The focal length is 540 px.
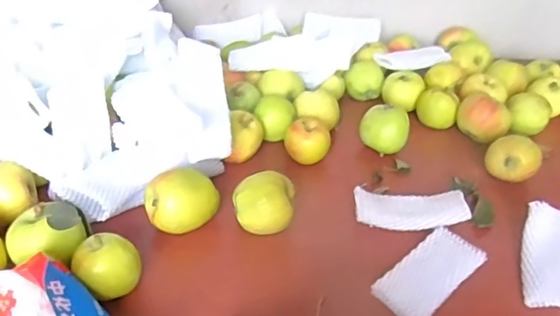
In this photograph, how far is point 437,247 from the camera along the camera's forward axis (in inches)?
21.44

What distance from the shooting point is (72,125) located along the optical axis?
61.6 cm

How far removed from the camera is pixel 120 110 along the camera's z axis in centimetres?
61.4

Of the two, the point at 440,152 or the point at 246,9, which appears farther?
the point at 246,9

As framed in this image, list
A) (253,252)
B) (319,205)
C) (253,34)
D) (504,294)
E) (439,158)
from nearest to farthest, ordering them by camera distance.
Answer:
1. (504,294)
2. (253,252)
3. (319,205)
4. (439,158)
5. (253,34)

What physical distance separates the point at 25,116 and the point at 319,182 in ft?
1.143

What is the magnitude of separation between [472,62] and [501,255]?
0.380 metres

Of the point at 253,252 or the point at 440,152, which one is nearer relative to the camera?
the point at 253,252

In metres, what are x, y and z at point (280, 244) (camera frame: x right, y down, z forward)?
(0.000, 0.093, 0.577)

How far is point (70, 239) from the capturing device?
49.2 centimetres

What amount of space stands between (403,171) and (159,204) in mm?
304

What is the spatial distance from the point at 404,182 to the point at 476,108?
0.146 m

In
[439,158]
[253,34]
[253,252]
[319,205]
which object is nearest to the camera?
[253,252]

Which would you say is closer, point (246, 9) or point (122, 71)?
point (122, 71)

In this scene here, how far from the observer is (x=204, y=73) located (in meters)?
0.624

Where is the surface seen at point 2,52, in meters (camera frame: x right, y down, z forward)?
(-0.358, -0.135, 0.691)

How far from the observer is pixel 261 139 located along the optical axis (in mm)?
669

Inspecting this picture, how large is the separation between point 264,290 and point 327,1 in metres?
0.553

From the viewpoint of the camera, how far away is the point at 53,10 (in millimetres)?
769

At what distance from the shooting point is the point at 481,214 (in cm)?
60.3

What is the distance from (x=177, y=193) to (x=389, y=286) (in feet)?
0.725

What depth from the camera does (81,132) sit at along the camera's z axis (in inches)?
24.34

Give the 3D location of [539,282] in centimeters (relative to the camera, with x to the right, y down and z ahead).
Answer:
(25.0, 12.0, 52.1)
